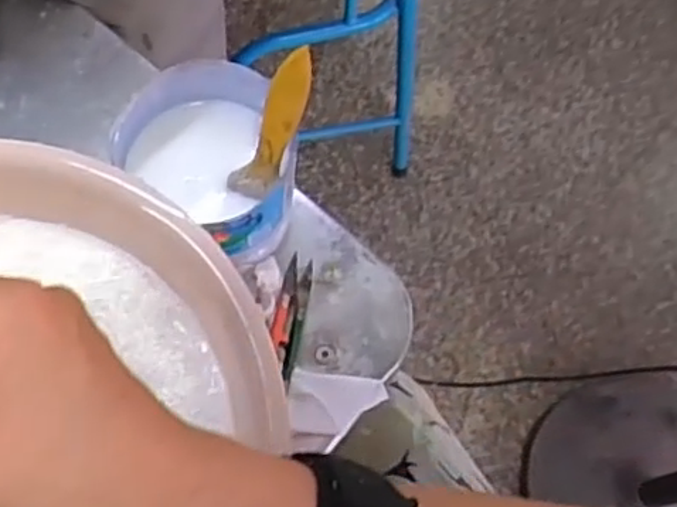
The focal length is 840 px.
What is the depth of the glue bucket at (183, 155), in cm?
51.8
